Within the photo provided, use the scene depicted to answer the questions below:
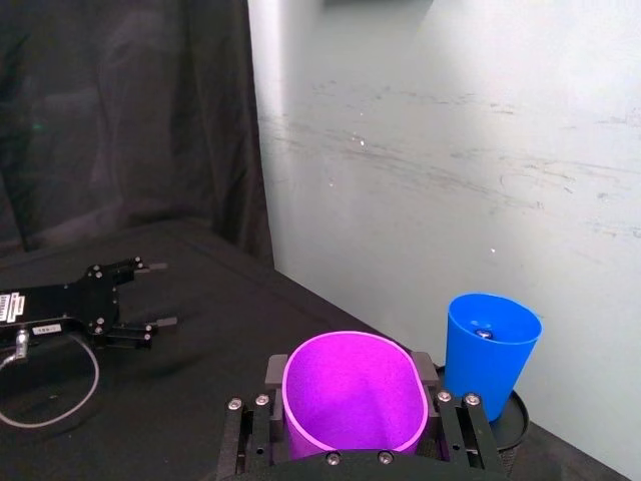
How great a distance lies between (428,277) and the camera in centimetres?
83.3

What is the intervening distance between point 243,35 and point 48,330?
2.391ft

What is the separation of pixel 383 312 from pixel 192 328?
0.536 metres

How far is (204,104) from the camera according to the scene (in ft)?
2.772

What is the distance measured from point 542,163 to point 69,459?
0.709 m

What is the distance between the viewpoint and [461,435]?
0.127 metres

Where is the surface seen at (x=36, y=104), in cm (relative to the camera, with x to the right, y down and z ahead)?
(-50.0, -24.1, 68.9)

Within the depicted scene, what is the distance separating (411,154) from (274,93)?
1.419 ft

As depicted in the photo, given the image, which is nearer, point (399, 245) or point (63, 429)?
point (63, 429)

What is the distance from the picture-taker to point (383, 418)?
0.164 meters

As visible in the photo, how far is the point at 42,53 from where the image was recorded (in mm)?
671

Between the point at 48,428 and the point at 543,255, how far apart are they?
71.1 centimetres

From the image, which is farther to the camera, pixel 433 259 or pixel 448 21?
pixel 433 259

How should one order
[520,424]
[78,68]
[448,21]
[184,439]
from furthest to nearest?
[78,68] → [448,21] → [184,439] → [520,424]

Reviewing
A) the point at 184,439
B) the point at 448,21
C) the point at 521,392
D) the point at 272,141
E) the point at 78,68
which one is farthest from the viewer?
the point at 272,141

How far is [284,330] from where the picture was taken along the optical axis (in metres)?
0.547

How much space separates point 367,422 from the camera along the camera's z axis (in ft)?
0.550

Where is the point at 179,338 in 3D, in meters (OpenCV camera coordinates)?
(-0.186, 0.129, 0.521)

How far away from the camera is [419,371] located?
0.152 meters

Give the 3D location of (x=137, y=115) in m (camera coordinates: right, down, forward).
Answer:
(-0.359, -0.247, 0.773)

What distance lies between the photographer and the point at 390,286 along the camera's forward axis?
3.012ft

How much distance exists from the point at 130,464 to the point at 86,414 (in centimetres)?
8.7

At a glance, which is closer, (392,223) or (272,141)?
(392,223)
